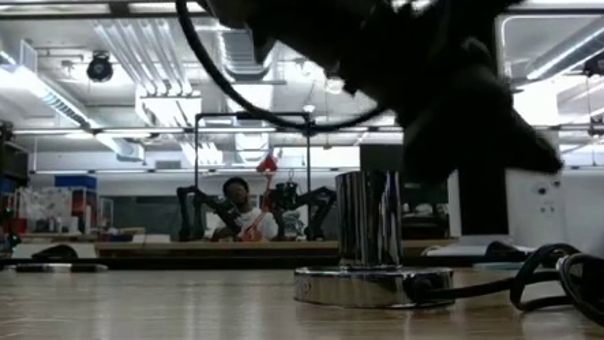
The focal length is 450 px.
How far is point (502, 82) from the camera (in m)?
0.217
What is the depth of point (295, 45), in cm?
29.9
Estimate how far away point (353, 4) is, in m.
0.274
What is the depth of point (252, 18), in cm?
29.1
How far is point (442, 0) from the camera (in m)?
0.256
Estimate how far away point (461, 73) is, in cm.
22.2
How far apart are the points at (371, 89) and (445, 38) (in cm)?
5.2
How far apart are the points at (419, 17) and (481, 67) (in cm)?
6.2
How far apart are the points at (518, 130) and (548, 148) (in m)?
0.025
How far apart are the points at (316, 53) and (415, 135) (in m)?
0.098
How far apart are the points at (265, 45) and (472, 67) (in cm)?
12.8
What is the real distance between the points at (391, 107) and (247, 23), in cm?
11.1
